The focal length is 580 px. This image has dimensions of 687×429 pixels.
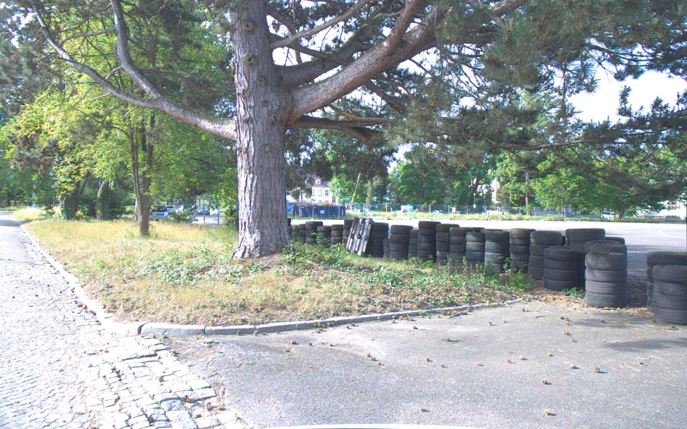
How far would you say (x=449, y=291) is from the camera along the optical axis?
922cm

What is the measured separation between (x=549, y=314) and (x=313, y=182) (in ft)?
33.2

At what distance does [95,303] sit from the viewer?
886cm

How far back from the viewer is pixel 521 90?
18.0ft

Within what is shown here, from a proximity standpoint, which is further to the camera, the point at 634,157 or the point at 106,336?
the point at 634,157

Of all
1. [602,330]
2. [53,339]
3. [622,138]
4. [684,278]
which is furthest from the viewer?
[622,138]

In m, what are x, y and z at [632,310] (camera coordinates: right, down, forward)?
(4.41, 1.48, 9.00)

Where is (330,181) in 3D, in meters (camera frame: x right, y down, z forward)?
(-0.59, -0.90, 18.61)

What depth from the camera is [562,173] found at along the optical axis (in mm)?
12559

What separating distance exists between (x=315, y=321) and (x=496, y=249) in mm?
7141

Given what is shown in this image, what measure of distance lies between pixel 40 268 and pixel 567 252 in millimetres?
12904

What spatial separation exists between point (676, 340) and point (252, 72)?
8.00m

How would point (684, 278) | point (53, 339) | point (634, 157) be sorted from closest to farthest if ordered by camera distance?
1. point (53, 339)
2. point (684, 278)
3. point (634, 157)

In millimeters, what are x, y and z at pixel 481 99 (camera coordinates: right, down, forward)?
(3537, -2848, 15476)

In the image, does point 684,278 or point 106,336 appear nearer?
point 106,336

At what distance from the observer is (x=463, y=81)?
7.09 metres

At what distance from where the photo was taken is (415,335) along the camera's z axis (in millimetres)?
6876

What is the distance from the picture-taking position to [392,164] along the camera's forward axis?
16.8 metres

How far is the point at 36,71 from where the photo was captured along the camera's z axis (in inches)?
543

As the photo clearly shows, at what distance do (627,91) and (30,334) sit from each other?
10944 mm

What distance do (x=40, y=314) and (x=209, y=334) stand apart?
3294mm

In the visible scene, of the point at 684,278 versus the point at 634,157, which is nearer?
the point at 684,278

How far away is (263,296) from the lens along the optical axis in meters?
7.88
